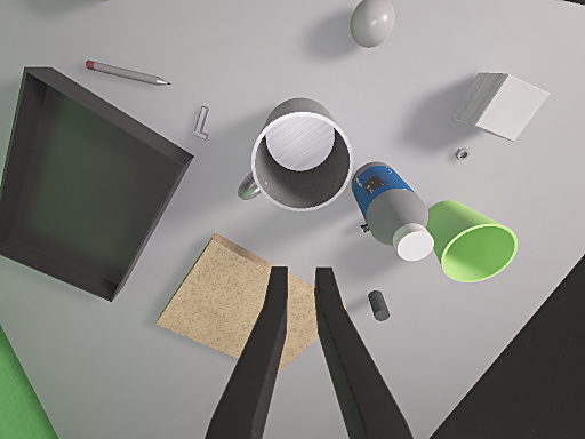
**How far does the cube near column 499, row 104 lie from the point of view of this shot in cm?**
26.5

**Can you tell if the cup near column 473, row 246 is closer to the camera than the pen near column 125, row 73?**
No.

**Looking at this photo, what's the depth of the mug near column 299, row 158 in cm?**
33.7

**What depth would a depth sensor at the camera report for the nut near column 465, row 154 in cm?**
33.4

